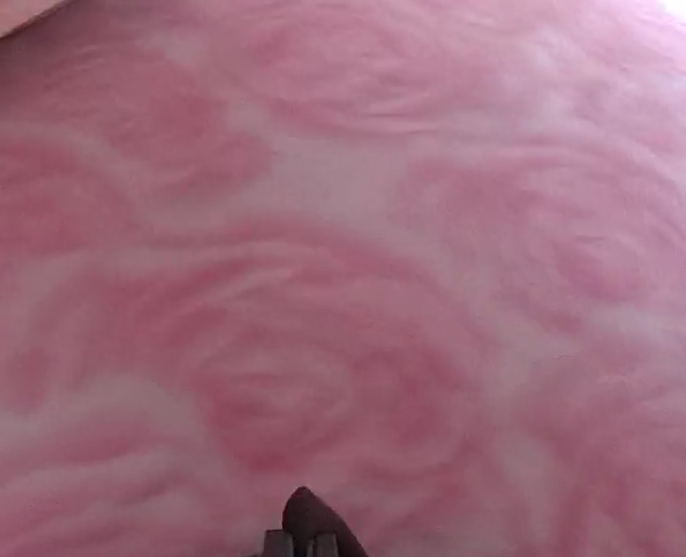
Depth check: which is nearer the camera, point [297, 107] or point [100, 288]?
point [100, 288]
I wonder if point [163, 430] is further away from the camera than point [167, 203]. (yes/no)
no
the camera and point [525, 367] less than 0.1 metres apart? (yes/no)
no
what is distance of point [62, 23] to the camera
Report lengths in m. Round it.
approx. 0.27 metres
